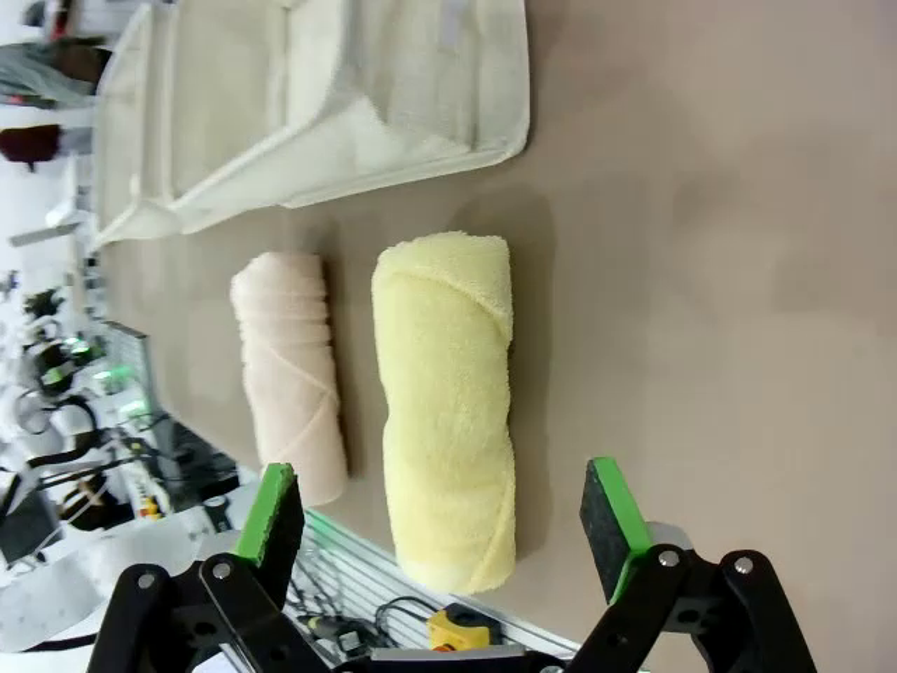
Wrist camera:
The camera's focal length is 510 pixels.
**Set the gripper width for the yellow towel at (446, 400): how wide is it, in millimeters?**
68mm

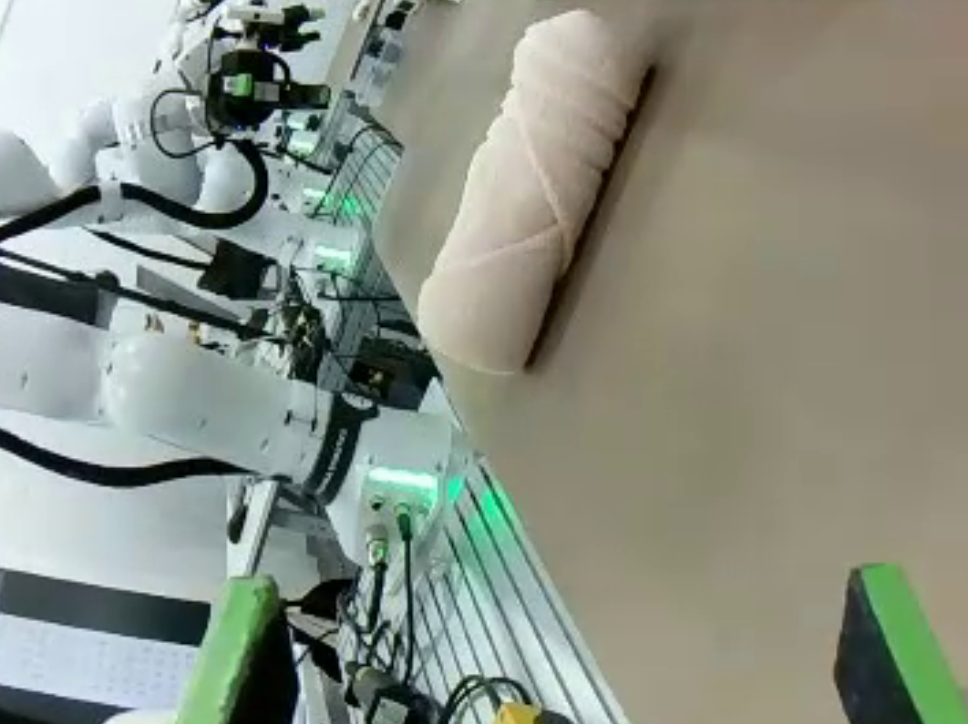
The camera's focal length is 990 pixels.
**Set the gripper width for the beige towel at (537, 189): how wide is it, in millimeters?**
79mm

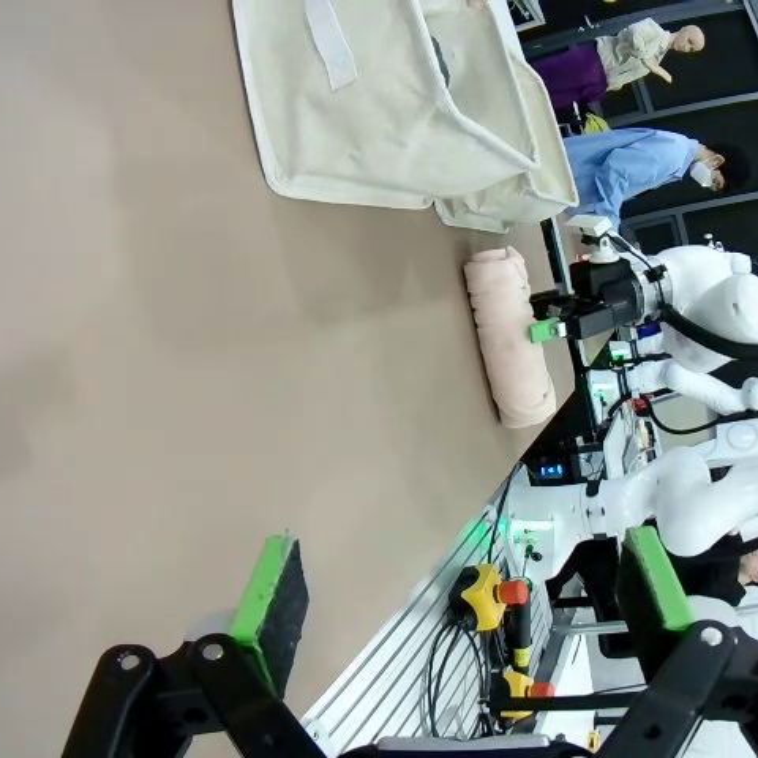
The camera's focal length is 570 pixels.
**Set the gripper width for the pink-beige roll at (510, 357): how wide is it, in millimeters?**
61mm

